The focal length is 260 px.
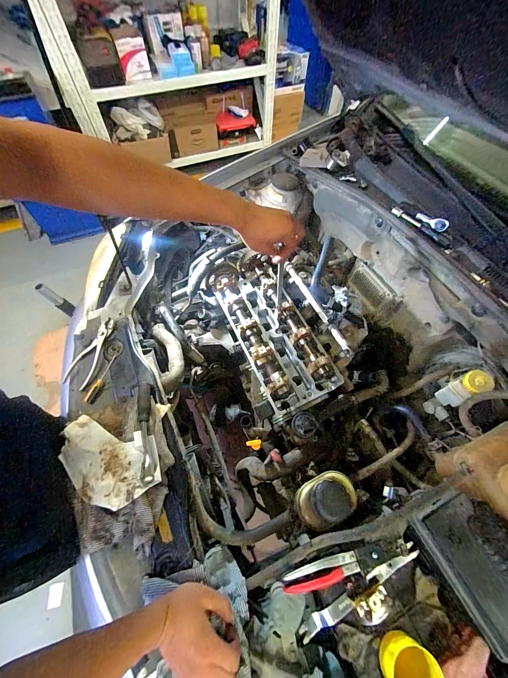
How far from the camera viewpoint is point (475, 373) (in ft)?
1.92

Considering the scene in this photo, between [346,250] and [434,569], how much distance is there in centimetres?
88.4

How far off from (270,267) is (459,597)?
0.82m

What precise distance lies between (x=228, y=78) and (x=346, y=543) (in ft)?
9.51

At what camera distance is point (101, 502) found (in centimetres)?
50.4

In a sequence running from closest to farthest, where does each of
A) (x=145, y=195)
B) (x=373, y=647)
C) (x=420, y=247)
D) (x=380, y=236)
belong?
(x=145, y=195) → (x=373, y=647) → (x=420, y=247) → (x=380, y=236)

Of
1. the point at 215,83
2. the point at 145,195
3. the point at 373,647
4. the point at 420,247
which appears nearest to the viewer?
the point at 145,195

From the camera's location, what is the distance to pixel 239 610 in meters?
0.44

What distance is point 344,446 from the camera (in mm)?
716

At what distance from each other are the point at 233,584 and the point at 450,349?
0.77 meters

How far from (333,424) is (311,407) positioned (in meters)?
0.08

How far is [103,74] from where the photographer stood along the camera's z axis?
1.83 m

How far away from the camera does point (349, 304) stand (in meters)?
0.75

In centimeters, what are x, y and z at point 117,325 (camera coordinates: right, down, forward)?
(-36.8, -3.7, 71.1)

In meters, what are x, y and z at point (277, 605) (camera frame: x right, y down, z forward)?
(0.038, 0.437, 0.431)

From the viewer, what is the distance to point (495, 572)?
0.41m

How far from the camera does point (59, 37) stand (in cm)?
148.0

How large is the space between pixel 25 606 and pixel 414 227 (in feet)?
5.84

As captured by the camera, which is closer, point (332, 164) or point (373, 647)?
point (373, 647)

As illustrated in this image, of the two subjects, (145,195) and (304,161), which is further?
(304,161)

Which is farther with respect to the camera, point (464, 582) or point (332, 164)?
point (332, 164)

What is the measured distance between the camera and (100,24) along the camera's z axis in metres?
1.67

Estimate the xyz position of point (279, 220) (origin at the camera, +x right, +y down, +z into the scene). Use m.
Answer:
(0.043, -0.198, 0.440)
